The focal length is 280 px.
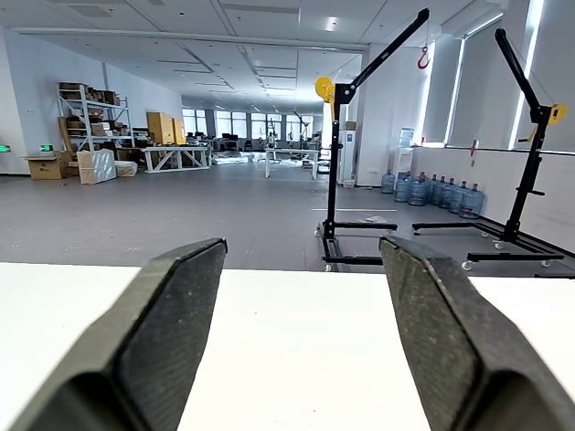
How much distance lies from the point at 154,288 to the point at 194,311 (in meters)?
0.02

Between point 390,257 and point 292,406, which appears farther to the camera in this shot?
point 292,406

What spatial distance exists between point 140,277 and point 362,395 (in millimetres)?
259

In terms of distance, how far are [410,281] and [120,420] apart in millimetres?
74

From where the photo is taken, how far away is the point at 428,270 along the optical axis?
0.07 metres

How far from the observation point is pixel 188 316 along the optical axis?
7.4cm

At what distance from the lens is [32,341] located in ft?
1.01

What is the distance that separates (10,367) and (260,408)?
257 mm

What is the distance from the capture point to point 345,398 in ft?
0.81

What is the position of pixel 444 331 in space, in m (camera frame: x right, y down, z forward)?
(0.035, 0.026, 0.059)

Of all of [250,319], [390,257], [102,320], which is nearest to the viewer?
[102,320]

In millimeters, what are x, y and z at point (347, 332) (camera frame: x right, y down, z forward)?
(74, 145, 332)

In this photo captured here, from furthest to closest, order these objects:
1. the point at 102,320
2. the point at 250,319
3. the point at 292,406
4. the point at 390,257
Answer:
the point at 250,319 > the point at 292,406 > the point at 390,257 > the point at 102,320

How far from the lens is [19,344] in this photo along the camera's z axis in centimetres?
30.4

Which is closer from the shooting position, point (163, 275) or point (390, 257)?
point (163, 275)

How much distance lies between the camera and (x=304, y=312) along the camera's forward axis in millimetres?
371

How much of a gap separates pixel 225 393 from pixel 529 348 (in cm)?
26.5

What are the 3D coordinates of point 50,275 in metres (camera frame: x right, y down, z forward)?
(-0.381, 0.097, 0.453)

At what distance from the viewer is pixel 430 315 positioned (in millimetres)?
65

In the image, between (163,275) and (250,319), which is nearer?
(163,275)

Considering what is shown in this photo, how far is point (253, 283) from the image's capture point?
44.6cm

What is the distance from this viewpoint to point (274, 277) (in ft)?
1.53
